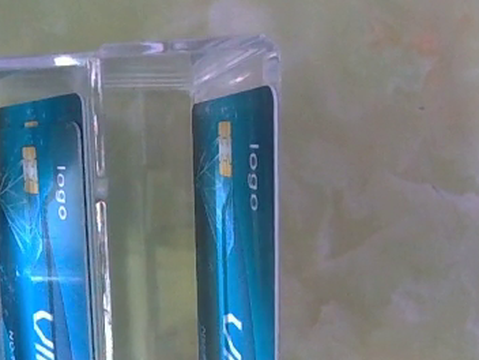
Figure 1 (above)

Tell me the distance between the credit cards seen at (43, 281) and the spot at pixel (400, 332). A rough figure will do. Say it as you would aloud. One hundred two millimetres
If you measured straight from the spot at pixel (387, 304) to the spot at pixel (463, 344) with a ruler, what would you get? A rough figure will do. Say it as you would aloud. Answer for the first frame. Twenty-seven millimetres
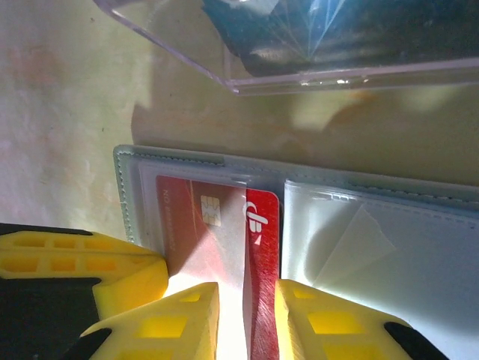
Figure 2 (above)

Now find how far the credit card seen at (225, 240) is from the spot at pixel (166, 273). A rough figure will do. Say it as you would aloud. Thirty-nine millimetres
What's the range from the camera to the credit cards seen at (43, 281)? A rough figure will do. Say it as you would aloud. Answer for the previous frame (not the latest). One hundred thirty-nine millimetres
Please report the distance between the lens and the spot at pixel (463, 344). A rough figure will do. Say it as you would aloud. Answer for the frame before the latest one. One hundred fifty-five millimetres
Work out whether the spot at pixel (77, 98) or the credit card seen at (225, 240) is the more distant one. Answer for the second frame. The spot at pixel (77, 98)
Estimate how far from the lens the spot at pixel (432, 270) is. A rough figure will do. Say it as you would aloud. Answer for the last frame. Seventy-five millimetres
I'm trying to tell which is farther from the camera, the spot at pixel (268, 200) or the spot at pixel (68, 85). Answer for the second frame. The spot at pixel (68, 85)
